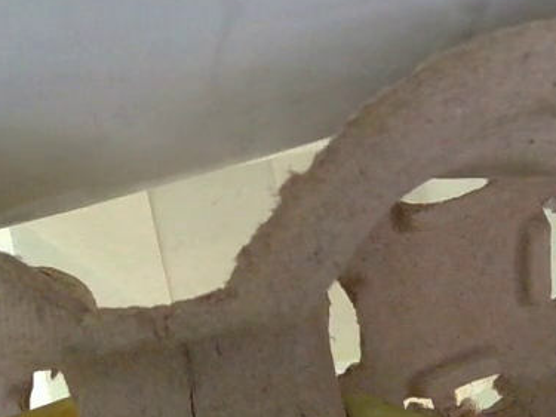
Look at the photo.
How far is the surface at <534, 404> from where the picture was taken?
10.9 centimeters.
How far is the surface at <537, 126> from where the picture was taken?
7.3 centimeters.
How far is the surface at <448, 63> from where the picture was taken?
6.6 centimeters.
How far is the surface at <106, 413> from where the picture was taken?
6.2 centimeters.
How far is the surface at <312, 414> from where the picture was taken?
6.5 centimeters.
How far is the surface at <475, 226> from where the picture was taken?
9.6 centimeters.
